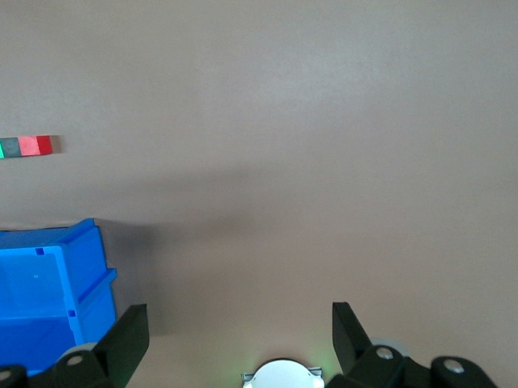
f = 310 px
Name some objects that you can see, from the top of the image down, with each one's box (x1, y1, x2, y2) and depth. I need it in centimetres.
- red cube: [19, 135, 53, 156], 58.0 cm
- dark gray cube: [0, 137, 22, 158], 57.9 cm
- blue plastic bin: [0, 219, 117, 374], 66.8 cm

